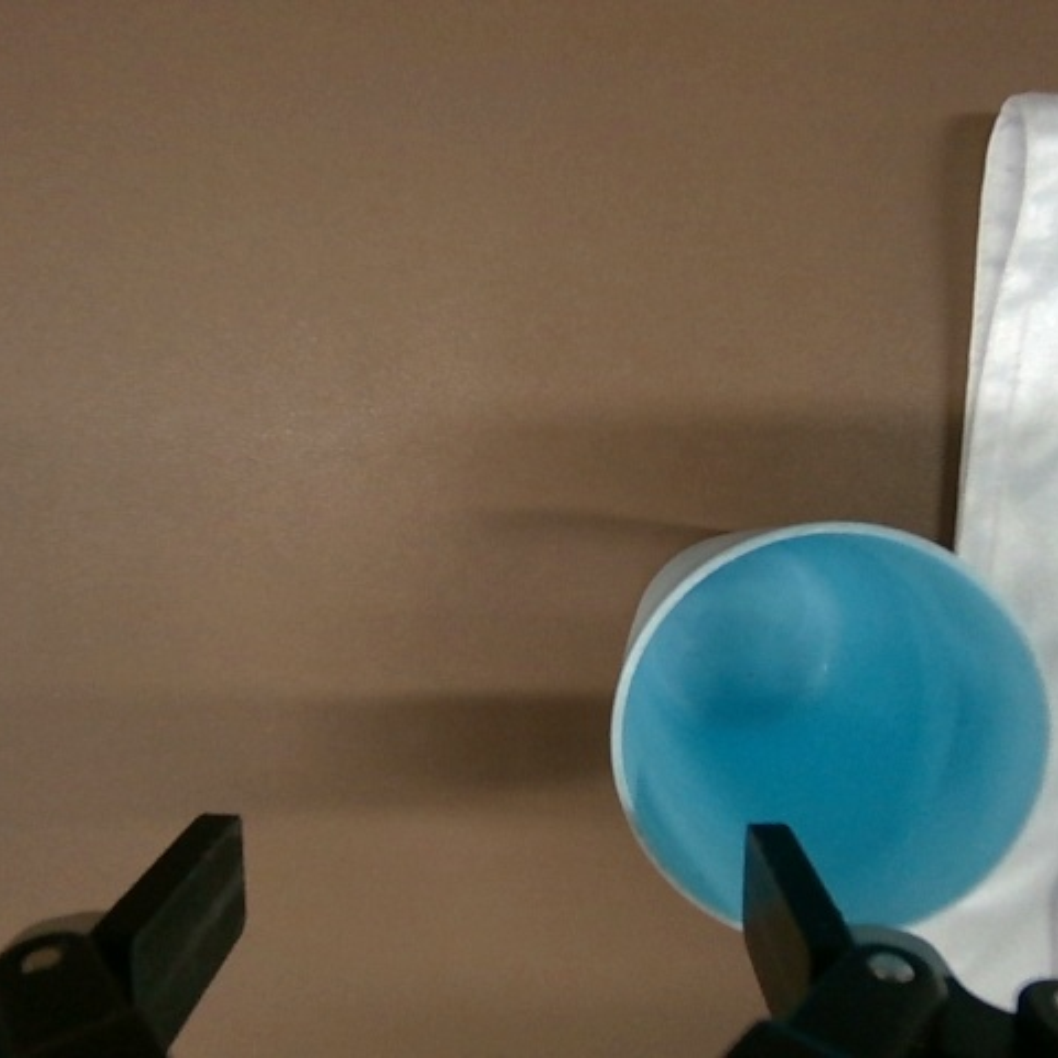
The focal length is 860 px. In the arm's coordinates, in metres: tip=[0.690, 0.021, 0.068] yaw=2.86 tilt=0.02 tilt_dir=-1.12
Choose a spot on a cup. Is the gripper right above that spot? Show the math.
Cup: at (832, 719)
Going straight down, the gripper lands at: (516, 748)
Offset right in the image ≈ 0.081 m
Offset up in the image ≈ 0.010 m
Image right, in the arm's axes = (cos(yaw), sin(yaw)) = (cos(2.86), sin(2.86)) = (-0.961, 0.278)
Image up, in the arm's axes = (-sin(yaw), cos(yaw)) = (-0.278, -0.961)
Move = offset right × image right + offset up × image up = 0.081 × (-0.961, 0.278) + 0.010 × (-0.278, -0.961) = (-0.081, 0.013) m
Goal = tip + move = (0.690, 0.021) + (-0.081, 0.013) = (0.609, 0.034) m
Length of the move = √((-0.081)² + 0.013²) = 0.082 m
Lined up (within 0.02 m)? 0.082 ≥ 0.02, so no
